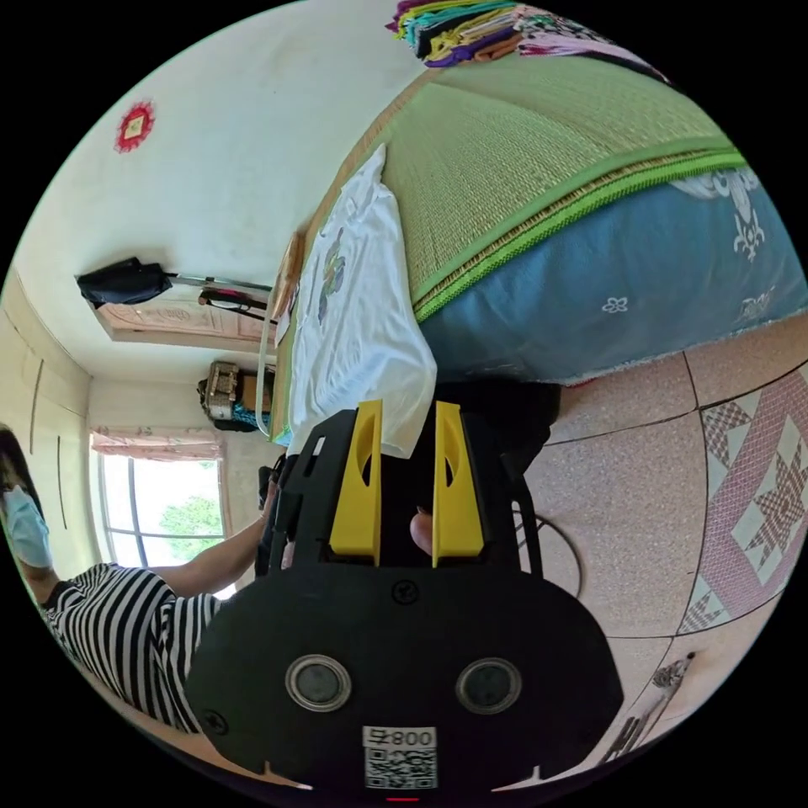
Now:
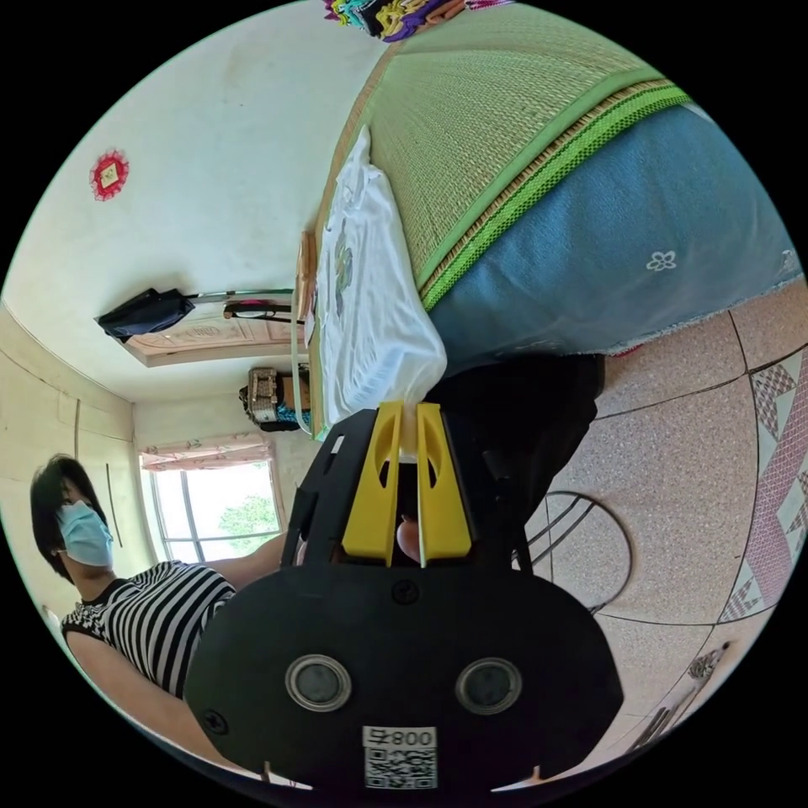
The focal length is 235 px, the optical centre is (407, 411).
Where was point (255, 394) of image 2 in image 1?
[214, 388]
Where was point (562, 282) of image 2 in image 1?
[533, 314]
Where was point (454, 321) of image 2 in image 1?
[438, 336]
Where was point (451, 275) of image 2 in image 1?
[445, 296]
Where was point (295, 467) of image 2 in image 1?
[245, 471]
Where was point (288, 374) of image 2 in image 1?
[251, 372]
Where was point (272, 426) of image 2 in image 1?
[226, 424]
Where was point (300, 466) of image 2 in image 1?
[250, 470]
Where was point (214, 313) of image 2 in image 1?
[189, 296]
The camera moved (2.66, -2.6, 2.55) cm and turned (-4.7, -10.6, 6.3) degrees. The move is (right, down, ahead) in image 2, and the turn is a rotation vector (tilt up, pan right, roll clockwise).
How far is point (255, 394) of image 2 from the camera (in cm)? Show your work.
In image 1: (214, 388)
Lens distortion: too large to triangulate
Estimated depth ≈ 260.0 cm
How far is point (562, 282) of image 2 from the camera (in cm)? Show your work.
In image 1: (533, 314)
Lens distortion: too large to triangulate
Estimated depth ≈ 14.0 cm
